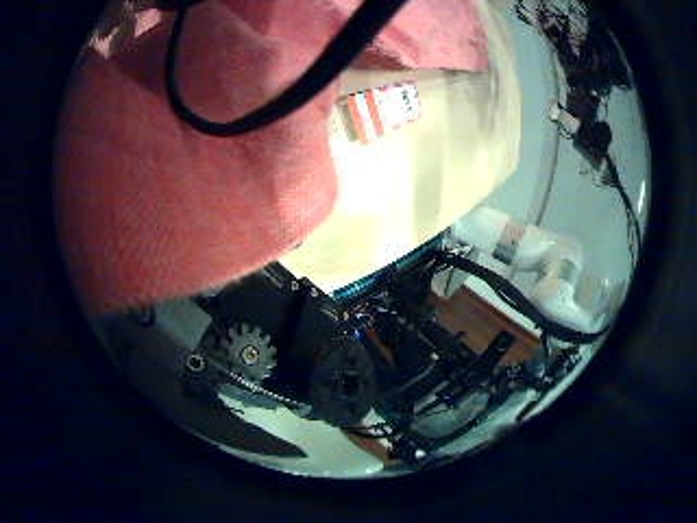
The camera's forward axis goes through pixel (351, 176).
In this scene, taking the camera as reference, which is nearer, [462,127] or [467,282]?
[462,127]

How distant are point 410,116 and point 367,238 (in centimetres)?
13.9

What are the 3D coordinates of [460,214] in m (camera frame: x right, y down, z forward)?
(0.209, 0.073, 0.274)

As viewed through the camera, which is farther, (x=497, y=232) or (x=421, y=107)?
(x=497, y=232)

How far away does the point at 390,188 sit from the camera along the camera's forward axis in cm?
17.5

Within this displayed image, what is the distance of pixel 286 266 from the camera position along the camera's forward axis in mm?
145

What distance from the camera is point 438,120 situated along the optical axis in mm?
184

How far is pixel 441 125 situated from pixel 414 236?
0.156 metres

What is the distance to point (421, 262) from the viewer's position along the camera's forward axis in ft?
1.107

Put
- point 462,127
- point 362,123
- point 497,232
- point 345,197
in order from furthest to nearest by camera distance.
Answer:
point 497,232, point 462,127, point 345,197, point 362,123

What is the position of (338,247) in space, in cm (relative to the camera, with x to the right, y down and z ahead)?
(-1.3, 7.5, 16.6)

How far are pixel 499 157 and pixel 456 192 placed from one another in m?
0.220

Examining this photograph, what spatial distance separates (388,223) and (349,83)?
0.503 feet

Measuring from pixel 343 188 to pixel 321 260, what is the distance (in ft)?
0.268

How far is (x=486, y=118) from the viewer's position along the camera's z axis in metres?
0.243

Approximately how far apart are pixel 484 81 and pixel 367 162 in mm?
288

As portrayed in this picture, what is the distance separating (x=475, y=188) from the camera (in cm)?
27.9

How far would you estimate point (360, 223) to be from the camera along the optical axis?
170 millimetres

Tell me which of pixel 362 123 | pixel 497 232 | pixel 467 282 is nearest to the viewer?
pixel 362 123

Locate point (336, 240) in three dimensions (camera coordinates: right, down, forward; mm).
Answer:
(-15, 66, 162)

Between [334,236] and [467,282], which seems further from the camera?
[467,282]

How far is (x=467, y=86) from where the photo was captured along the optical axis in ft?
0.646

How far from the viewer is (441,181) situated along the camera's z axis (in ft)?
0.704
